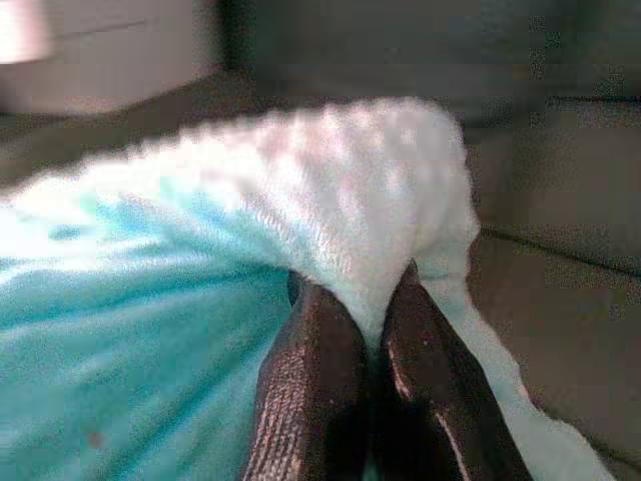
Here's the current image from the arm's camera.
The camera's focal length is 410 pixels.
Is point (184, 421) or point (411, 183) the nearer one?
Point (184, 421)
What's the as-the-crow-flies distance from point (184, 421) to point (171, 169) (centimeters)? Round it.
7 centimeters
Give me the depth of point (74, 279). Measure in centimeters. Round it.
9 centimeters
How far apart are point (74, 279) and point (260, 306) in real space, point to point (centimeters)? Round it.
4 centimeters
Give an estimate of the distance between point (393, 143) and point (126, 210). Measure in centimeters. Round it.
8 centimeters
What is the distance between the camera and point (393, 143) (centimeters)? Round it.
12 centimeters
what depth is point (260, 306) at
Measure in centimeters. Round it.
10 centimeters
